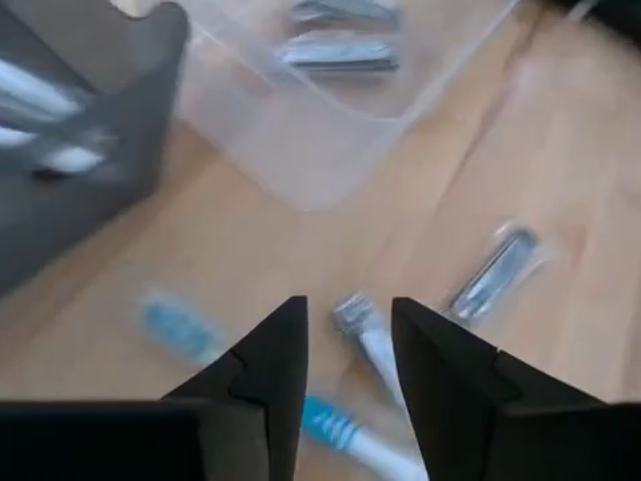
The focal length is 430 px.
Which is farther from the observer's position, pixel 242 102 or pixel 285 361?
pixel 242 102

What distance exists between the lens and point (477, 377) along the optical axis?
65 millimetres

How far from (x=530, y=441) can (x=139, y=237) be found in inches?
6.65

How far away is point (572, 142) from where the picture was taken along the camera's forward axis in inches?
11.82

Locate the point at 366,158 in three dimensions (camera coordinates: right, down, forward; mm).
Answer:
(25, -45, 239)

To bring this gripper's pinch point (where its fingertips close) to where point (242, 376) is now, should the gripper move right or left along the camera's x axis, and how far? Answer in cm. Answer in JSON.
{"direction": "left", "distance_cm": 2.0}

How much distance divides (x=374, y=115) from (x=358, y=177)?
0.047 m

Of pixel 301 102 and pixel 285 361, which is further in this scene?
pixel 301 102

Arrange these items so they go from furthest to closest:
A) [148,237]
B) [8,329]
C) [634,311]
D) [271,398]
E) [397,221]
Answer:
[634,311], [397,221], [148,237], [8,329], [271,398]

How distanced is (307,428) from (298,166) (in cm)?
12.5

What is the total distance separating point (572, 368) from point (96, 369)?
0.223 metres

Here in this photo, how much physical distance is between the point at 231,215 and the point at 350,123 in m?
0.092

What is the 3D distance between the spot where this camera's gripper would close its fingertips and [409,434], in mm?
98

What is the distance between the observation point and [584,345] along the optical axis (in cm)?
23.1

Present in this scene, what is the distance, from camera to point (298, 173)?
0.221 m

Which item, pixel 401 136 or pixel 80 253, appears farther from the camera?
pixel 401 136

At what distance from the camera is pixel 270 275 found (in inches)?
7.61

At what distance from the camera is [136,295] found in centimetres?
17.2

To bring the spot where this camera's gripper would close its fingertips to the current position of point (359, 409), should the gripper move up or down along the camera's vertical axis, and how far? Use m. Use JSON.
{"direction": "down", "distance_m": 0.050}

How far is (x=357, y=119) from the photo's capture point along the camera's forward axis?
24.9 cm

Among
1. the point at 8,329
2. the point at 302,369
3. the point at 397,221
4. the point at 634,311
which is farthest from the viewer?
the point at 634,311

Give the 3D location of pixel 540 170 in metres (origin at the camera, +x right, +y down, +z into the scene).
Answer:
(0.140, -0.045, 0.278)

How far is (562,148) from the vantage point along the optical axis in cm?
29.4

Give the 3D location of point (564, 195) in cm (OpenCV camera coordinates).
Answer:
(15.4, -2.8, 27.5)

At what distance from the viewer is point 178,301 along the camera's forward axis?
176 millimetres

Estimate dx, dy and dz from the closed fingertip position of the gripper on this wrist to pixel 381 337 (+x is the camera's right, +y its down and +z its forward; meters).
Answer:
(0.018, 0.022, 0.079)

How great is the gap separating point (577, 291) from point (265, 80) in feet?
0.695
